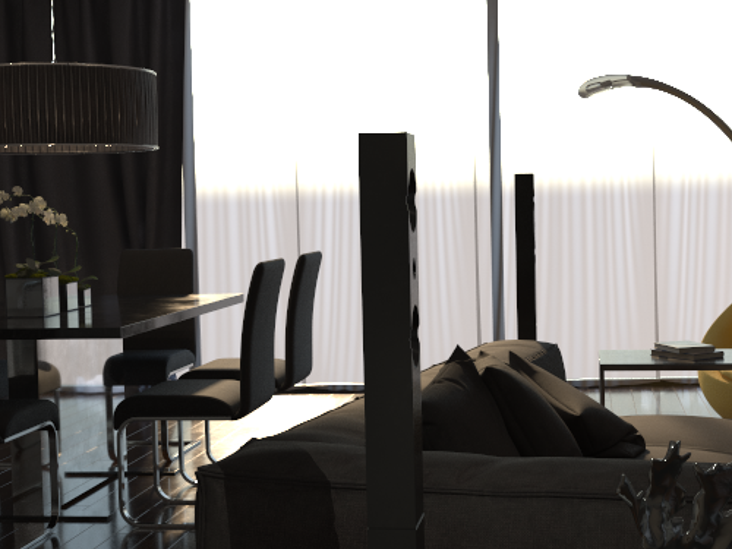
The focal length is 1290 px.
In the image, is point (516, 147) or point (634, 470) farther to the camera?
point (516, 147)

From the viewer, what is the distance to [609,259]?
25.7 feet

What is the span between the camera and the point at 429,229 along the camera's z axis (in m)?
7.90

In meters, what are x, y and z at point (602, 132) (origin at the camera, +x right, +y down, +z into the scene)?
(1.45, -0.87, 7.78)

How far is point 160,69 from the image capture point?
7.78 m

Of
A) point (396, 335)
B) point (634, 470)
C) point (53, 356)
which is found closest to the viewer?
point (396, 335)

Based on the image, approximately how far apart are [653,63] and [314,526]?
19.6 feet

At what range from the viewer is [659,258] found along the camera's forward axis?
7.82 metres

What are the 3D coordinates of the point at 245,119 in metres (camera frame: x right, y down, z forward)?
(-0.73, -0.95, 7.94)

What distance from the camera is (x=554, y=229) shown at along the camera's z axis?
7.87 metres

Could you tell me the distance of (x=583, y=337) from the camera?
785cm

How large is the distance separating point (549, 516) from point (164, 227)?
5.98m

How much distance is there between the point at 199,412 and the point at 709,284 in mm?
4152

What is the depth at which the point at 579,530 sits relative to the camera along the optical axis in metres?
2.17

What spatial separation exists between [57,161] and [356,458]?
5873mm

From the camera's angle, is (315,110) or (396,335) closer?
(396,335)

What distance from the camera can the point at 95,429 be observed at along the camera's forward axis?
5.48m

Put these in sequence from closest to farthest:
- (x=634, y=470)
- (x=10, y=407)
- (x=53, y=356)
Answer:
1. (x=634, y=470)
2. (x=10, y=407)
3. (x=53, y=356)

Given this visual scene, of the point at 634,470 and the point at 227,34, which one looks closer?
the point at 634,470

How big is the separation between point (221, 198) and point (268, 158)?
38cm

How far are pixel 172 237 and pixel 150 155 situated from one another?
0.52 metres

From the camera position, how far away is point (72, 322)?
186 inches

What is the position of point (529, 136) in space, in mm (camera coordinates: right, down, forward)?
(1008, -847, 7879)
